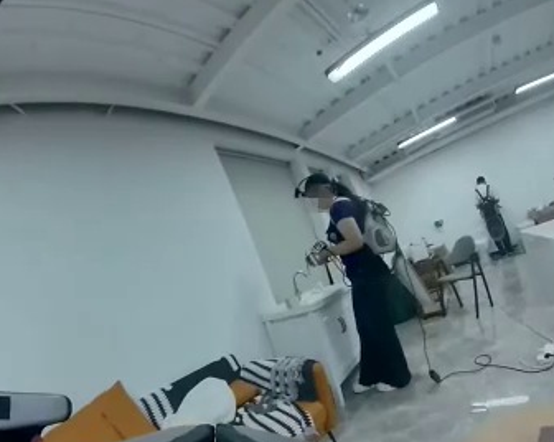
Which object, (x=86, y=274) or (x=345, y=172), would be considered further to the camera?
(x=345, y=172)

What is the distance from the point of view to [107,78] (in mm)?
1646

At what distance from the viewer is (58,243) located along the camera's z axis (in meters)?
1.062

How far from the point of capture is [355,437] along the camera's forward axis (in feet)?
3.659

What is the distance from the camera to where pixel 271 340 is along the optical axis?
1871mm

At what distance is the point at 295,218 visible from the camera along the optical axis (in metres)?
3.430

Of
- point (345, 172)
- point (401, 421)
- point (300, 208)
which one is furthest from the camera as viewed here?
point (345, 172)

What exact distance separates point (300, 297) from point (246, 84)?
215.2 cm

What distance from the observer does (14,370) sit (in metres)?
0.591

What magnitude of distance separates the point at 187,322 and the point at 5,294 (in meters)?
1.088

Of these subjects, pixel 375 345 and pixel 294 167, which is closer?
pixel 375 345

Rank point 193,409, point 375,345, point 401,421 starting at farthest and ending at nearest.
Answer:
point 375,345, point 401,421, point 193,409

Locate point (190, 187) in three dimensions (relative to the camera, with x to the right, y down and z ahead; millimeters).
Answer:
(-695, -303, 2023)

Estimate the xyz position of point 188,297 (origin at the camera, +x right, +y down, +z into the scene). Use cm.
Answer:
(-58.1, 49.6, 152.5)

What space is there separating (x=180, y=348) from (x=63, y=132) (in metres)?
1.735

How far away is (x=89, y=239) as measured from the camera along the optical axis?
121.1cm

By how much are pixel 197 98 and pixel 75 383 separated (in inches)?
93.49

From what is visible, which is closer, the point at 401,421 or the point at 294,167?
the point at 401,421

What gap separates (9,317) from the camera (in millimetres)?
695

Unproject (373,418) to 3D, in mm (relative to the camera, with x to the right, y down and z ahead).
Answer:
(699, 1181, 1266)

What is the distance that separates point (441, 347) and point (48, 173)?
3331 mm

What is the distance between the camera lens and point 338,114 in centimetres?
352.6

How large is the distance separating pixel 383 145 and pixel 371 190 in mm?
1085
